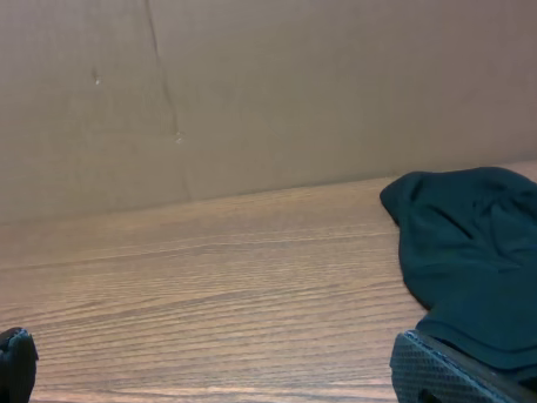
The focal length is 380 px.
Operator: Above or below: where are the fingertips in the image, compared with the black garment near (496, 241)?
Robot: below
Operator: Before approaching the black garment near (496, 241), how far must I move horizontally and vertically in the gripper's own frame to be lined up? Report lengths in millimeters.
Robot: 285 mm to the right / 117 mm down
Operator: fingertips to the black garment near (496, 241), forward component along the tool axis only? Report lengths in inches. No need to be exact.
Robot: about 10 in
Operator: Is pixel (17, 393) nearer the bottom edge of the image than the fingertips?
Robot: yes
